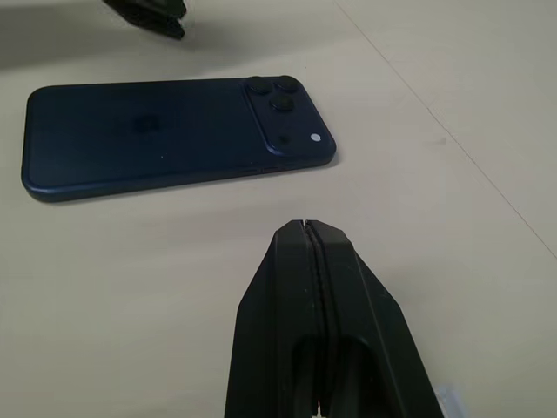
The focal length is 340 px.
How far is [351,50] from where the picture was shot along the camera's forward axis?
0.273 metres

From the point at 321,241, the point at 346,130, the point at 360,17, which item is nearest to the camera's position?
the point at 321,241

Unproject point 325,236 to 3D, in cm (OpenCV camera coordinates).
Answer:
(1.2, 0.6, 7.9)

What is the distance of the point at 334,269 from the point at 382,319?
0.51 inches

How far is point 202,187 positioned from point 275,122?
0.199 feet

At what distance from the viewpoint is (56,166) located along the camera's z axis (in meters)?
0.159

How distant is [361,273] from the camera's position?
7.0 cm

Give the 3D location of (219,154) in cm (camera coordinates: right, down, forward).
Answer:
(-2.8, -2.9, 18.1)

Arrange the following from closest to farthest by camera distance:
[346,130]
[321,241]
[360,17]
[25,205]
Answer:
[321,241] < [25,205] < [346,130] < [360,17]

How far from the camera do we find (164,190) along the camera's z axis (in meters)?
0.169

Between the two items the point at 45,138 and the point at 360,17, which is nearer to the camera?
the point at 45,138

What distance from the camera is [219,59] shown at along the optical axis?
23.8cm

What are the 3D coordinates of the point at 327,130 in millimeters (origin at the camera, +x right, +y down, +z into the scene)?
(32, -47, 204)

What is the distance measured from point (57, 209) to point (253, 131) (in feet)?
0.346

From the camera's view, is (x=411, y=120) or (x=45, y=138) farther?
(x=411, y=120)

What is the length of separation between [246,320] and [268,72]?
208 millimetres

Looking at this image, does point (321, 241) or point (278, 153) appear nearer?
point (321, 241)

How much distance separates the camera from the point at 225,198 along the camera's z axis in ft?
0.561

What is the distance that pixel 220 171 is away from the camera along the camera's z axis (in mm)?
176

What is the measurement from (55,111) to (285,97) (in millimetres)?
127

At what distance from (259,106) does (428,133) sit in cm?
11.3

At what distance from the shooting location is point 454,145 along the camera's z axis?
0.222m

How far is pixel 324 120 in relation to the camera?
0.217m
